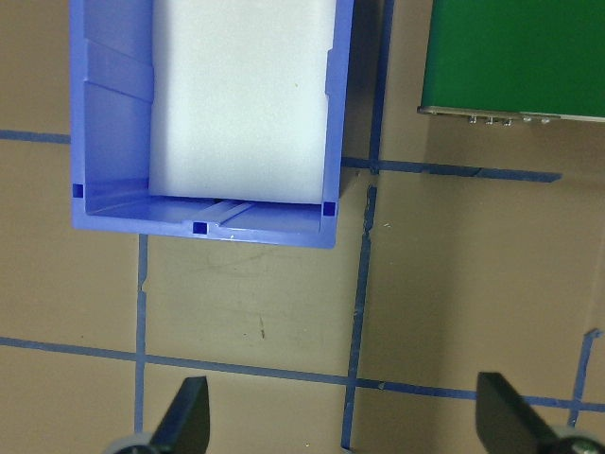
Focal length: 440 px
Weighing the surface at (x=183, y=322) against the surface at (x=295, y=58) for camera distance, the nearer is the surface at (x=295, y=58).
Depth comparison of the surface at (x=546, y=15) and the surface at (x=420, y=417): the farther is the surface at (x=420, y=417).
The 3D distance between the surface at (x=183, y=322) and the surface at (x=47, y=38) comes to 33.2 cm.
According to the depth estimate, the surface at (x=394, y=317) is 46.6 cm from the camera.
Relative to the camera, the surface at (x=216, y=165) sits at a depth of 42.3 cm.
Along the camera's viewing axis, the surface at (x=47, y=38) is 45.3 cm out.
